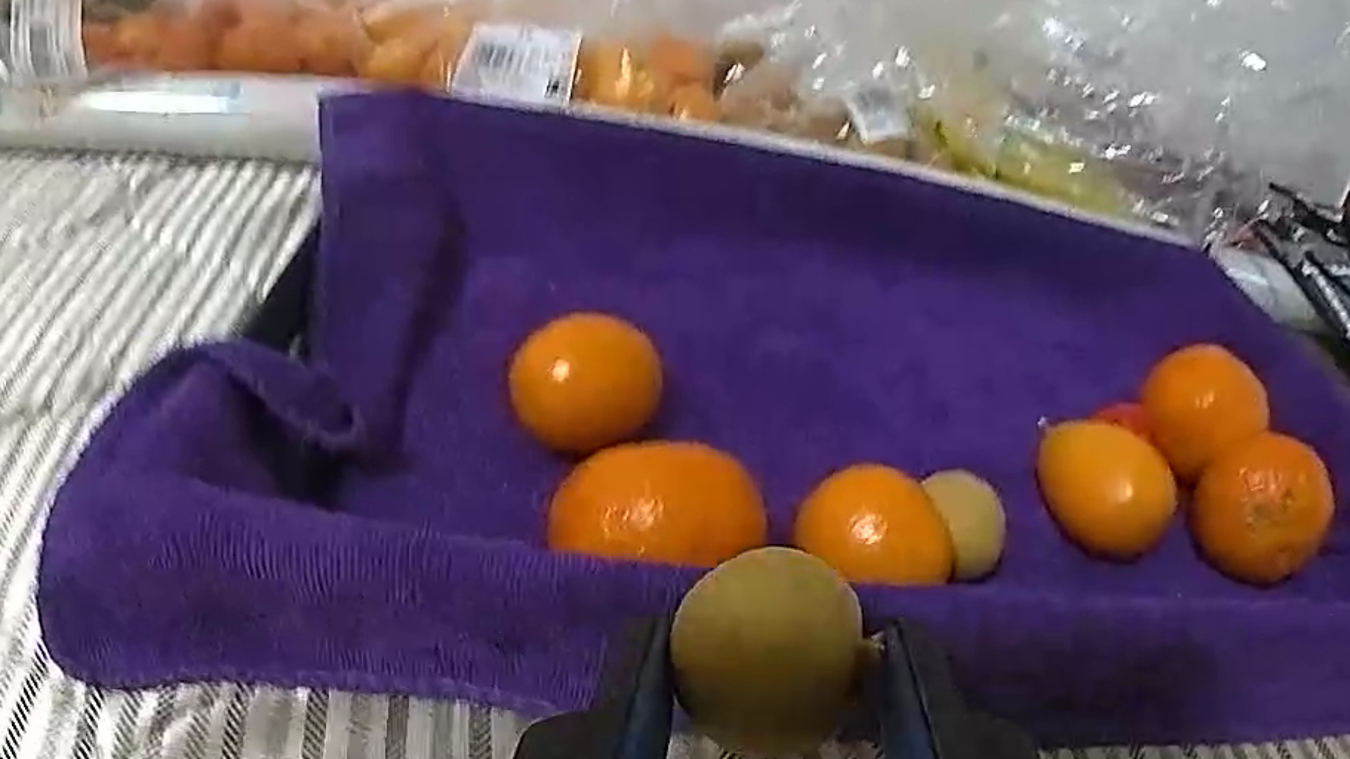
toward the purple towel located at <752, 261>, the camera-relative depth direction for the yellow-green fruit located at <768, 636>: farther
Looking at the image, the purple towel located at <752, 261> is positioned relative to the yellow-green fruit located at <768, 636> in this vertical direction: up.
